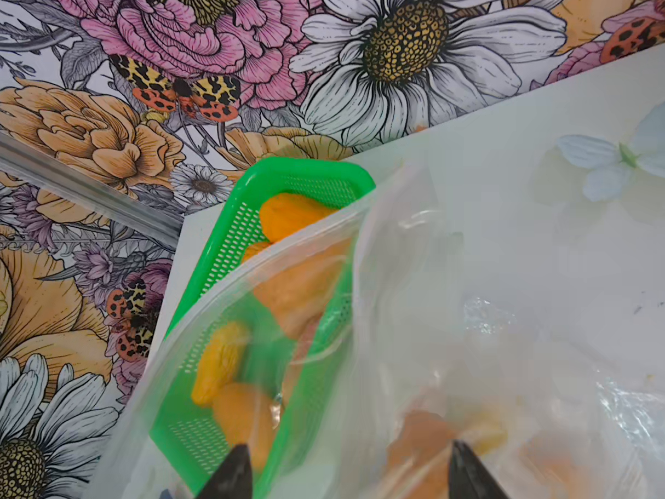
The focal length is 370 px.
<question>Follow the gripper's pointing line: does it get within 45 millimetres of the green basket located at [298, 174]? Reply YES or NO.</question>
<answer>NO</answer>
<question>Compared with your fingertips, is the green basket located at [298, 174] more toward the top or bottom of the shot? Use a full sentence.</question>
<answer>The green basket located at [298, 174] is closer to the top edge than the fingertips.</answer>
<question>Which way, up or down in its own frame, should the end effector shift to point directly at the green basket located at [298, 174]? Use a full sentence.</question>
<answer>For pointing at the green basket located at [298, 174], the required vertical shift in the gripper frame is down.</answer>
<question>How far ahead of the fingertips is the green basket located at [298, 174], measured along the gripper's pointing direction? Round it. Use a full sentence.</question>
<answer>The approach depth from the fingertips to the green basket located at [298, 174] is about 0.42 metres.</answer>
